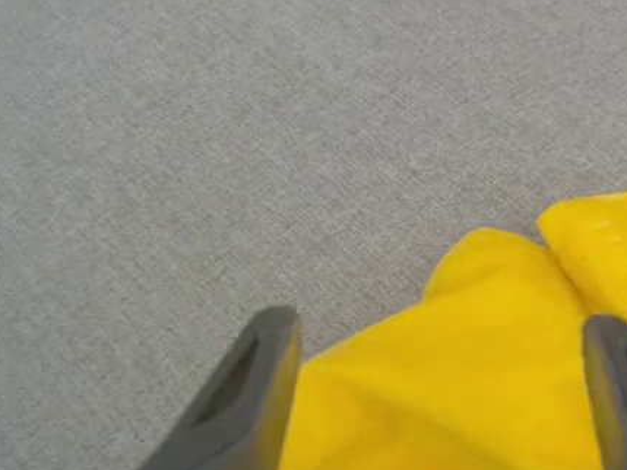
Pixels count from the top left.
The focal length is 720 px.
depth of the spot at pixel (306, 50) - 26.7 centimeters
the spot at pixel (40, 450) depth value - 20.2 centimeters
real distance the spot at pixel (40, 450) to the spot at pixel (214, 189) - 9.1 centimeters
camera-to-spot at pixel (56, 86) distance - 27.9 centimeters
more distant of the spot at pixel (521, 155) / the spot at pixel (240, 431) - the spot at pixel (521, 155)
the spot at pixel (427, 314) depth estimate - 16.0 centimeters
